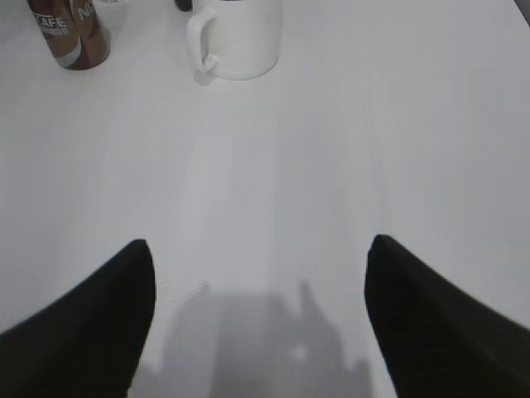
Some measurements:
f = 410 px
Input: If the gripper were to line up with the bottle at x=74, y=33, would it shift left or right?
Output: left
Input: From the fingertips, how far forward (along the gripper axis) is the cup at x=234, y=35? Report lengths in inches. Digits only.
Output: 11.9
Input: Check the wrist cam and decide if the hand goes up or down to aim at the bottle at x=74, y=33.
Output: up
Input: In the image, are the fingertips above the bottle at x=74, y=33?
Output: no
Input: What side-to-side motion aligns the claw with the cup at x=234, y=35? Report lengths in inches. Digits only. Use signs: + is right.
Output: -0.8
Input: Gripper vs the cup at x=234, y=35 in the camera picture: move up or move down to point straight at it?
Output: up
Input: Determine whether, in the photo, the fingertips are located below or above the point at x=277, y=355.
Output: above
